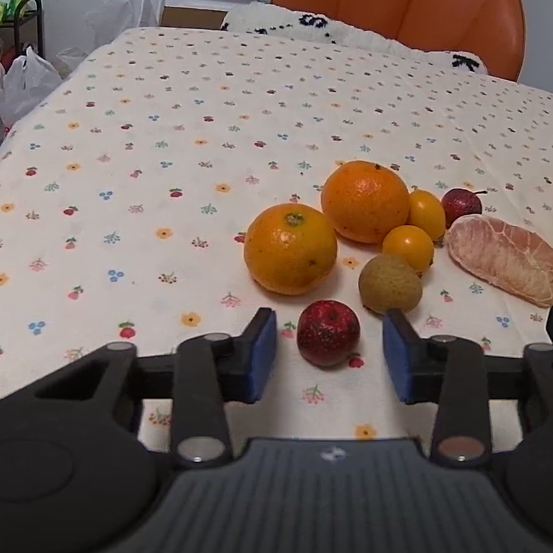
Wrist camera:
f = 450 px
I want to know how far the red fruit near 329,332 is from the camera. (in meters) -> The depth is 0.156 meters.
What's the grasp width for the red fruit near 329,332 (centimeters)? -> 2.4 centimeters or so.
